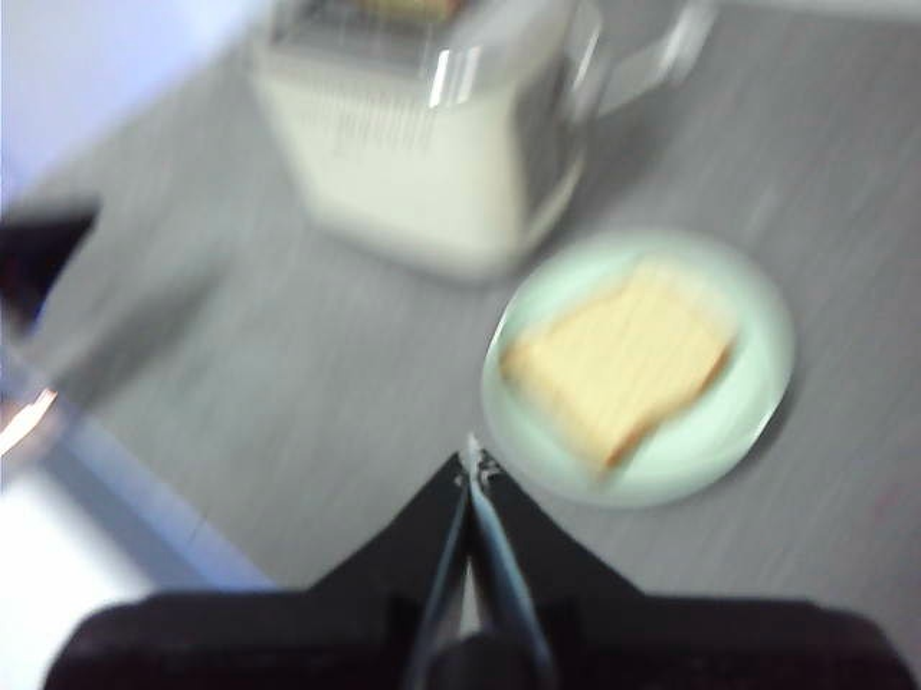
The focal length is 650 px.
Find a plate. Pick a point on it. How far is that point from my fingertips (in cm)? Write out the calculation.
Where the fingertips would meet: at (471, 467), depth ≈ 13.4 cm
Plate: at (701, 442), depth ≈ 42.8 cm
Ahead = object depth - fingertip depth = 42.8 - 13.4 = 29.4 cm
Right of the fingertips ≈ 15.1 cm
Down from the fingertips ≈ 4.0 cm
Distance = √(ahead² + right² + down²) = √(29.4² + 15.1² + 4.0²) = 33.3 cm
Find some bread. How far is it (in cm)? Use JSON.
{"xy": [635, 352], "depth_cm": 45.8}
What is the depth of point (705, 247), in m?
0.540
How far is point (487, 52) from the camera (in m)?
0.420
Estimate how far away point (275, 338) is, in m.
0.560
